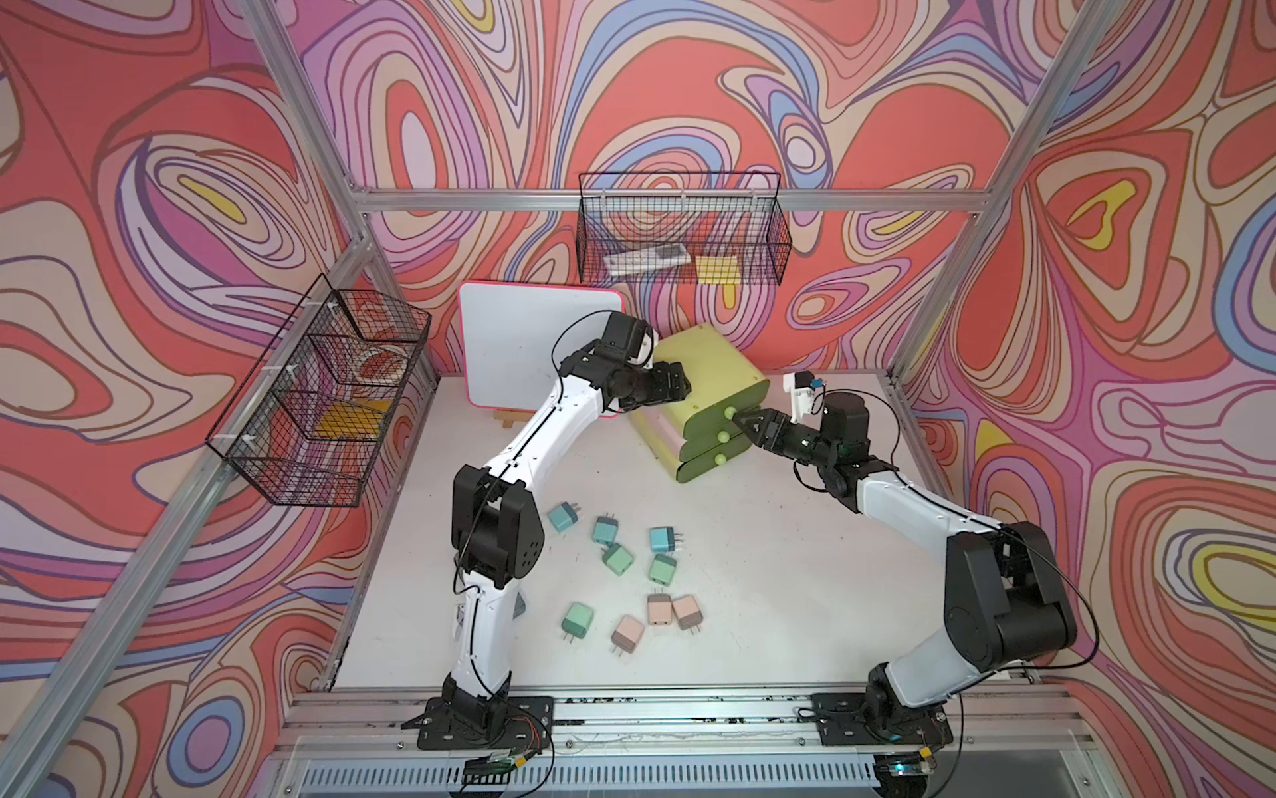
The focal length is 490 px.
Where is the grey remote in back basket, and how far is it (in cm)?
(672, 253), 89.7 cm
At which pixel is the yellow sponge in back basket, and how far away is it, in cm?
(711, 265), 92.0 cm
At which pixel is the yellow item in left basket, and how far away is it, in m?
(339, 421), 0.732 m
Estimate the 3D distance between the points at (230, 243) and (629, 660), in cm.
84.7
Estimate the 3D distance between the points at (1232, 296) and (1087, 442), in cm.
24.5
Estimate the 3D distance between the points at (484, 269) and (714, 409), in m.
0.582
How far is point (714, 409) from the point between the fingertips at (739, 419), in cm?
5.1
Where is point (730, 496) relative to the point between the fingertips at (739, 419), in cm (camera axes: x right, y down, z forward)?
0.8, 16.0, 13.8
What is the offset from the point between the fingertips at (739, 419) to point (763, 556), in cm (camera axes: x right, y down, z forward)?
5.5, 25.8, 4.2
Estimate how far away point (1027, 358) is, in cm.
83.9
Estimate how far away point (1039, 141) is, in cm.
81.7
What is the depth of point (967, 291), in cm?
100.4
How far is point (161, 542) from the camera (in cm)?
54.5
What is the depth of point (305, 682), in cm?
80.2
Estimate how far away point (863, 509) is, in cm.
65.7
